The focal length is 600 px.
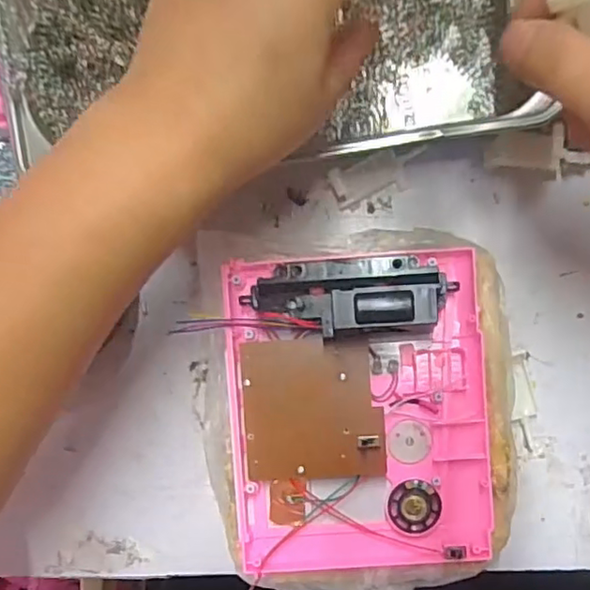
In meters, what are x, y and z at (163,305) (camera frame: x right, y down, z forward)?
(-0.074, 0.012, 0.373)

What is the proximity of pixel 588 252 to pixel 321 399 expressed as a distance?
17.8cm

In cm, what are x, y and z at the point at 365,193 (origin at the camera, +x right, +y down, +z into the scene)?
(4.3, -5.2, 36.6)

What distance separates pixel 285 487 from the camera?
0.310 meters

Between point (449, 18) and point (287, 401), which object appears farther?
point (449, 18)

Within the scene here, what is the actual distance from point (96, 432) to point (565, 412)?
278mm

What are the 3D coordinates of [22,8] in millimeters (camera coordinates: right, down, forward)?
(-126, -127, 347)

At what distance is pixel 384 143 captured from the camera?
362 mm

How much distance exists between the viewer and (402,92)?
36.8 cm

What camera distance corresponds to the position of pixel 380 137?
363 millimetres

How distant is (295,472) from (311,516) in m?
0.026

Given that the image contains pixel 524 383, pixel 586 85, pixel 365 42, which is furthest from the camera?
pixel 524 383

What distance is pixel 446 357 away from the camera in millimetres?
315

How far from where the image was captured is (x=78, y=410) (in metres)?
0.364

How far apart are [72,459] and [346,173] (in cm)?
22.9

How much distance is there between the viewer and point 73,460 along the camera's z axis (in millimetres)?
360

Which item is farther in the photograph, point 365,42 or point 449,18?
point 449,18

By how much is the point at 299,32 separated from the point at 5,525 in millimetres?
309

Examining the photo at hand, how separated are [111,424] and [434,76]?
272mm

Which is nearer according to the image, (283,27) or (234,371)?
(283,27)

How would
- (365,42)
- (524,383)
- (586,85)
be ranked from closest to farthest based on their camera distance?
(586,85) < (365,42) < (524,383)

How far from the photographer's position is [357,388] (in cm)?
31.2

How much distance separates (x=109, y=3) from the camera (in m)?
0.337
